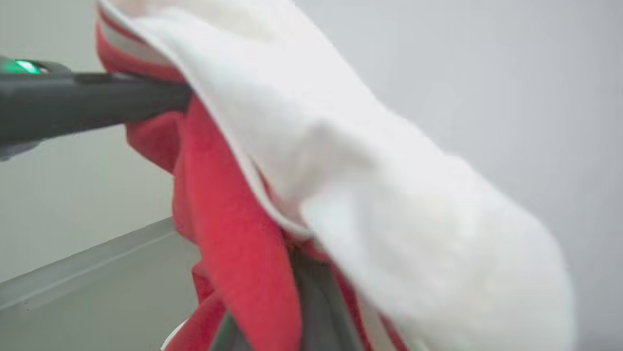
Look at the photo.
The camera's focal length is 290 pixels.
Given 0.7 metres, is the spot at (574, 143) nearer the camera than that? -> yes
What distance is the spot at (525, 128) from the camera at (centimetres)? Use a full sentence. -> The estimated depth of the spot at (525, 128) from the camera is 46.1 centimetres.
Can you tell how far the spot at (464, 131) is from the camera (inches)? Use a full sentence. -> From the lens, the spot at (464, 131) is about 20.4 inches away.
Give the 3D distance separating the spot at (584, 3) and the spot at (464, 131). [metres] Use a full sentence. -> The distance separating the spot at (584, 3) and the spot at (464, 131) is roughly 0.219 metres.
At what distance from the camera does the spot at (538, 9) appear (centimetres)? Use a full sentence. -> The estimated depth of the spot at (538, 9) from the camera is 41.8 centimetres.
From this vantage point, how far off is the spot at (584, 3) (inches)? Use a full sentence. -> The distance between the lens and the spot at (584, 3) is 15.1 inches.
